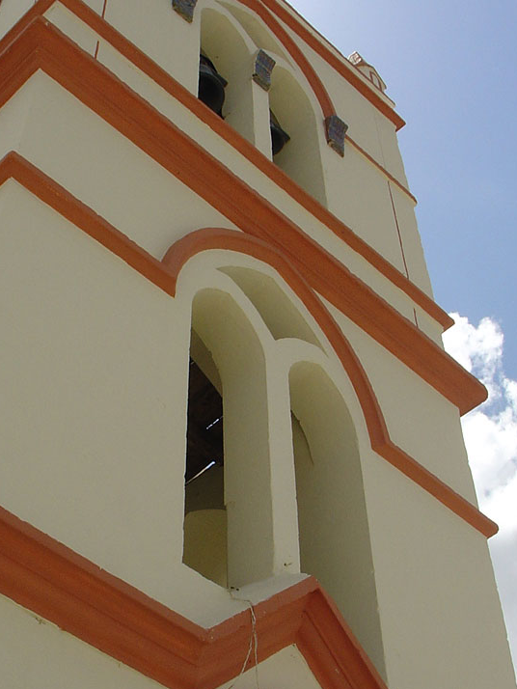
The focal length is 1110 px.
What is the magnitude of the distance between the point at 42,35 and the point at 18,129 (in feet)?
2.69

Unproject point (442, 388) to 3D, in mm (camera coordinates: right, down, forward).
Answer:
(1220, 295, 7455)

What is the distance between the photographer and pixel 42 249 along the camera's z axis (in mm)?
4850

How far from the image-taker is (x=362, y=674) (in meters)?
4.55

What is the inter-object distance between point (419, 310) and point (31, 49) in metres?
3.47

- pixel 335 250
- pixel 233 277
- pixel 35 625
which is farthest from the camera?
pixel 335 250

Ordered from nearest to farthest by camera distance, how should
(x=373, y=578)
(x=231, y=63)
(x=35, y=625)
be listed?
(x=35, y=625) < (x=373, y=578) < (x=231, y=63)

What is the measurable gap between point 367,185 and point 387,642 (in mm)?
4889

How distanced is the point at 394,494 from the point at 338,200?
3114 millimetres

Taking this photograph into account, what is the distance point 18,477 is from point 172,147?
2.92 metres

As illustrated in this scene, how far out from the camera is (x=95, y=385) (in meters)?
4.53

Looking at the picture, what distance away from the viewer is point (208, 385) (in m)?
7.55

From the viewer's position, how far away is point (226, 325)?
601cm

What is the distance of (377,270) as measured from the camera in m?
8.01

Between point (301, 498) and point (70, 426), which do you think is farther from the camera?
point (301, 498)

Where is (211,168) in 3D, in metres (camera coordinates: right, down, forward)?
(-0.27, -1.02, 6.50)

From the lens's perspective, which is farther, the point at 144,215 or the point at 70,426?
the point at 144,215

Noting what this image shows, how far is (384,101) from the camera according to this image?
10997 mm

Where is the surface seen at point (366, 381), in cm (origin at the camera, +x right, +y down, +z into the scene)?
(63, 22, 656)

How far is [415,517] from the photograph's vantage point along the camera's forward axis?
19.9 ft

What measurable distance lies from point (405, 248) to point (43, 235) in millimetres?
4501

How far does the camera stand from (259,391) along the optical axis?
5.71 metres
